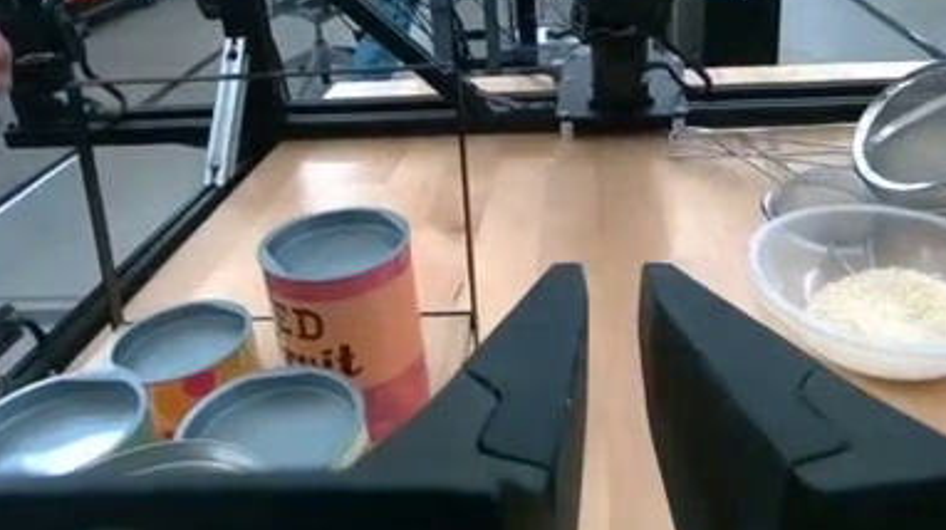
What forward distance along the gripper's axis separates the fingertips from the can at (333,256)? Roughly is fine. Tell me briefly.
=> Close to 0.21 meters.
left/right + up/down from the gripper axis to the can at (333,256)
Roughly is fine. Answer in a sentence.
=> It's 0.10 meters to the left and 0.10 meters down in the gripper's frame.
